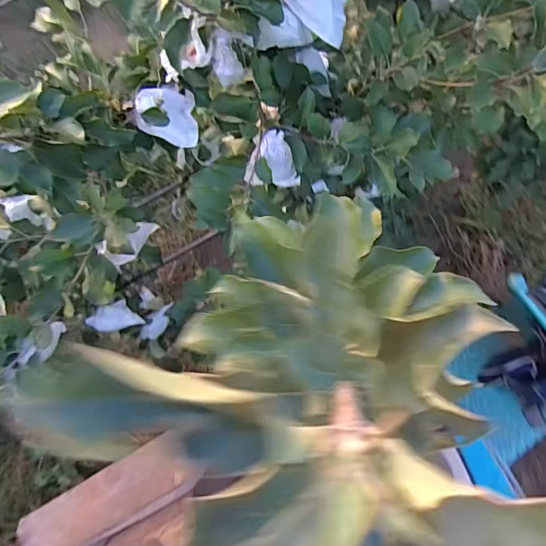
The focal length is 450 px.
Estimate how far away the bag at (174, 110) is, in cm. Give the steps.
Edges: (134, 120), (196, 120)
Physical size ≈ 11.2 cm
Size in the image = 196 - 134 = 62 px
Depth = focal length * physical size / size in the image = 450 * 11.2 / 62 = 81.3 cm
